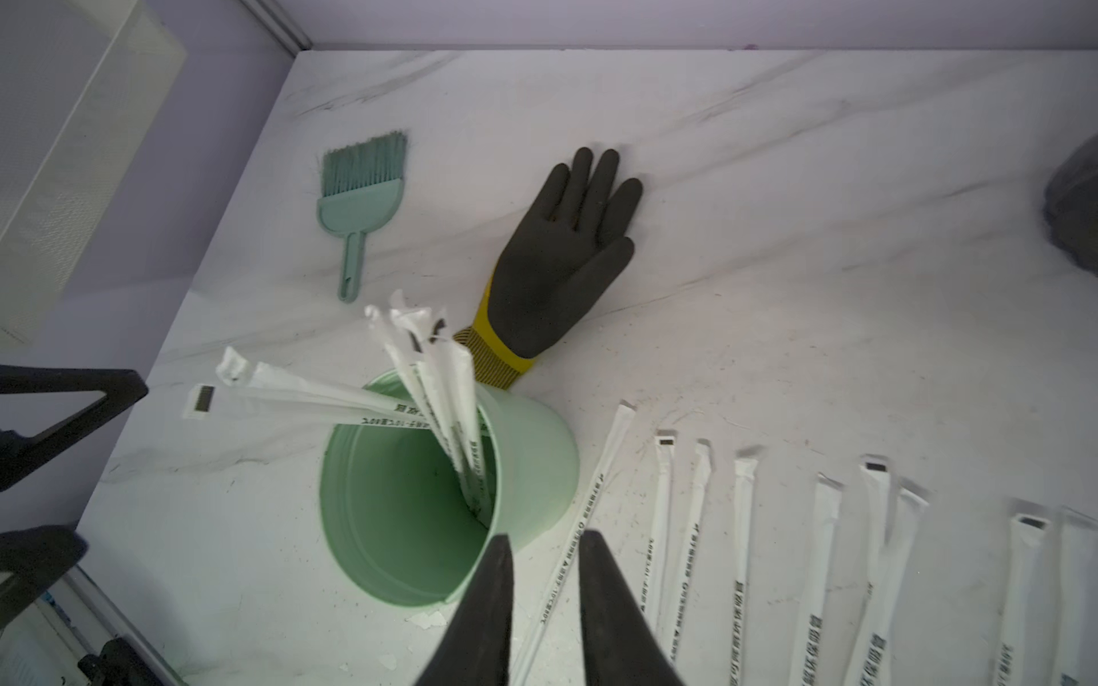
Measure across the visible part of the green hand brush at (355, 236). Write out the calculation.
Real size ≈ 18.9 cm
Edge pixels: (348, 302), (366, 142)
Size in pixels = sqrt((366 - 348)^2 + (302 - 142)^2) = 161 px
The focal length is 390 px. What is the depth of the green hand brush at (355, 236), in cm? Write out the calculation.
Distance from the camera = focal length * real size / size in pixels = 390 * 18.9 / 161 = 45.8 cm
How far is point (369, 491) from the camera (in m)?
0.223
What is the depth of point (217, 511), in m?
0.418
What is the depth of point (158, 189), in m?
0.494
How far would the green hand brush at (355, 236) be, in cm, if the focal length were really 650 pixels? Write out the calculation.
Distance from the camera = focal length * real size / size in pixels = 650 * 18.9 / 161 = 76.3 cm
